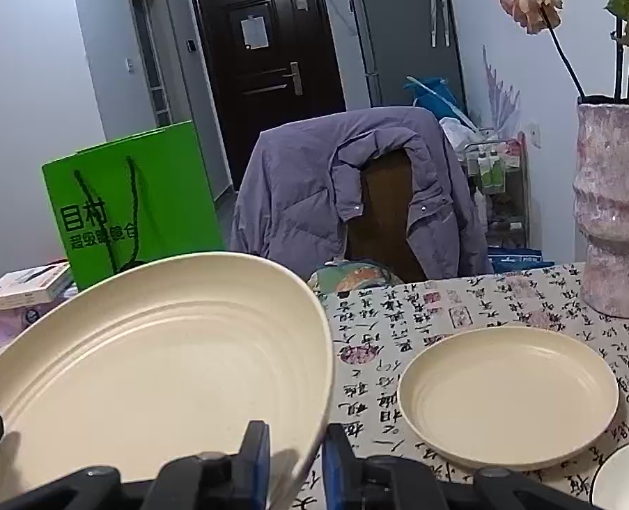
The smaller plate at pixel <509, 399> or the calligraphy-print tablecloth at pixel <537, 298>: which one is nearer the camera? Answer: The smaller plate is in front.
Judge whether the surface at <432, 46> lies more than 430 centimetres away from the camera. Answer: No
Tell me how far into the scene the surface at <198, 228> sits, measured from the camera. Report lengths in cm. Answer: 60.2 centimetres, roughly.
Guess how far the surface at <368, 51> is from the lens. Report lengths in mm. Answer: Close to 2998 millimetres.
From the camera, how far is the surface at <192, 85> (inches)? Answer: Around 178.0 inches.
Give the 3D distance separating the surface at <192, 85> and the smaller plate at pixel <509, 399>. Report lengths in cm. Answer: I'd say 460.1 centimetres.
